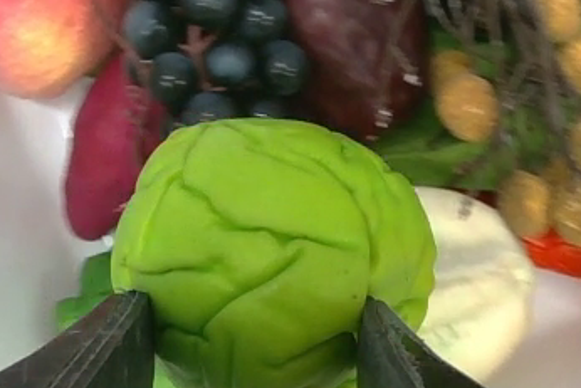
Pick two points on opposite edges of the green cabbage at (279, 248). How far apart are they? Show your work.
Physical size ≈ 5.9 cm
Opposite edges: (177, 386), (357, 143)
Size in the image = √((357 - 177)² + (386 - 143)²) = 302 px
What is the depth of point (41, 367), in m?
0.101
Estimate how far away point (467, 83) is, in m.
0.247
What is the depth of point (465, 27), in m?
0.248
